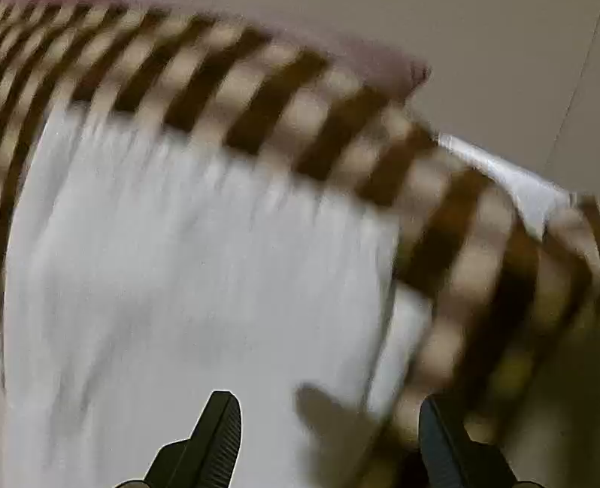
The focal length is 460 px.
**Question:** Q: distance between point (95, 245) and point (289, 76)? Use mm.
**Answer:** 121 millimetres.

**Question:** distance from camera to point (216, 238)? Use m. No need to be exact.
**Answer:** 0.20 metres.

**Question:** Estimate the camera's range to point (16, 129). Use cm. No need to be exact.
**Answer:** 24 centimetres.

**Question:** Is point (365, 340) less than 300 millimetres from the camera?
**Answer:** Yes.

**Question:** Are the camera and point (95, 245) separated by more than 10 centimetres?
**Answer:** Yes.

